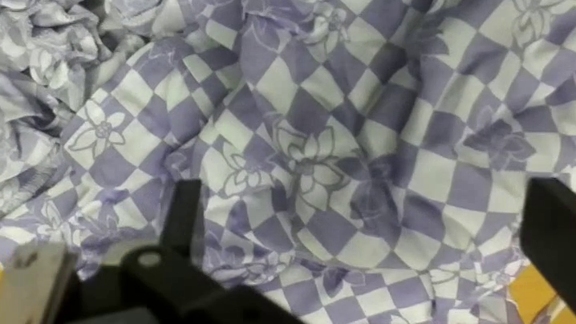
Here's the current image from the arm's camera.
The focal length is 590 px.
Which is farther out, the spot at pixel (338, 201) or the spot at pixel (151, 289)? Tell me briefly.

My answer is the spot at pixel (338, 201).

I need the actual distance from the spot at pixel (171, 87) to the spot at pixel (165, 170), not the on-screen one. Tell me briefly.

~1.3 inches

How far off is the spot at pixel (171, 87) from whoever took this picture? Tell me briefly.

The camera is 9.1 inches from the spot at pixel (171, 87).

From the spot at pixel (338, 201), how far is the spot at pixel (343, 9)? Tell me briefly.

Just about 3.0 inches.

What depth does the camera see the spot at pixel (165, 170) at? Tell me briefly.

That's 9.3 inches.

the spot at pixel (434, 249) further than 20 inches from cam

nope

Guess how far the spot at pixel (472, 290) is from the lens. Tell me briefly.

It's about 9.4 inches away.

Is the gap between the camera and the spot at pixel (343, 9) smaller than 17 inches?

yep

